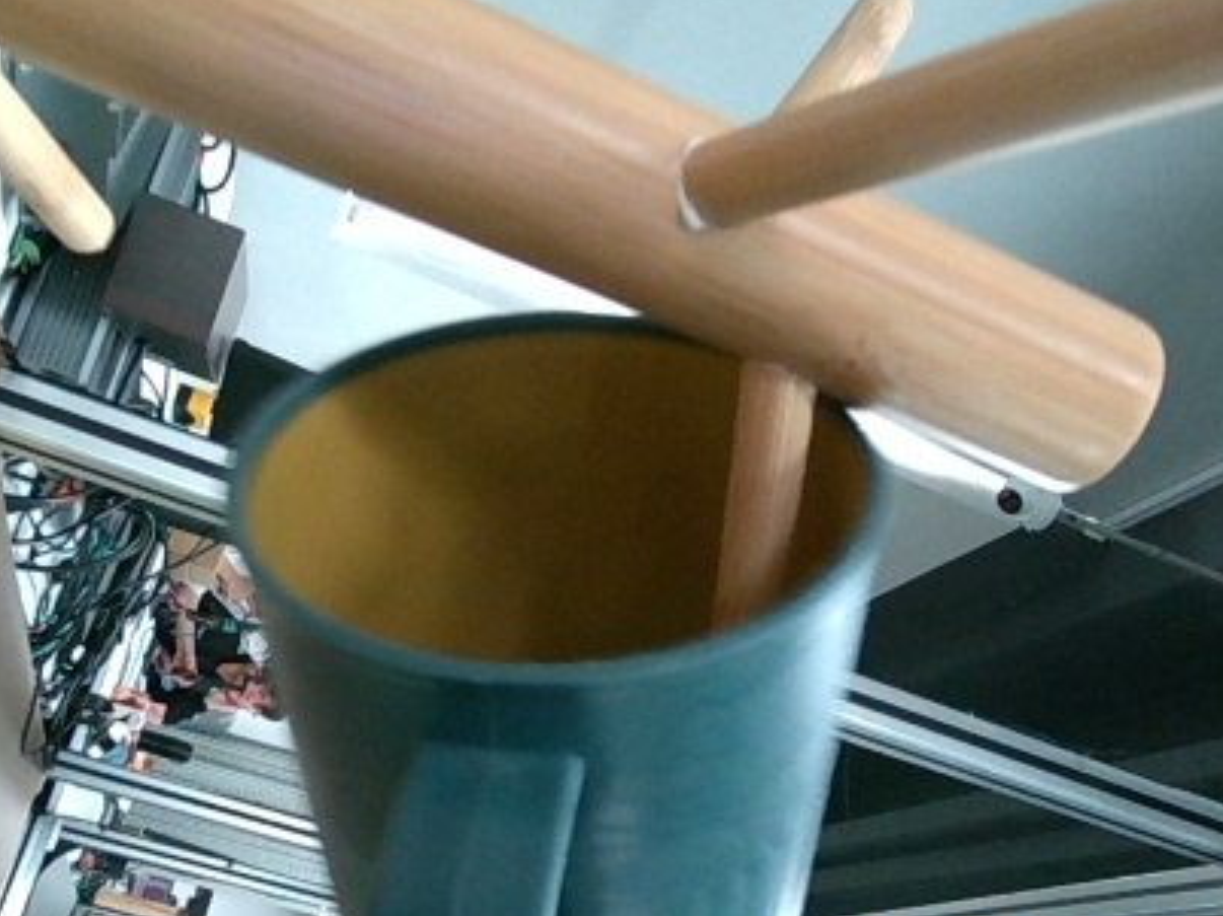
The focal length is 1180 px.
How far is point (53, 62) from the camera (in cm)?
13.0
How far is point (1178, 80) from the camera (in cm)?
9.6
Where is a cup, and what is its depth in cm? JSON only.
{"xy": [564, 780], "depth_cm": 11.4}
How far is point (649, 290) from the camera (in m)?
0.138
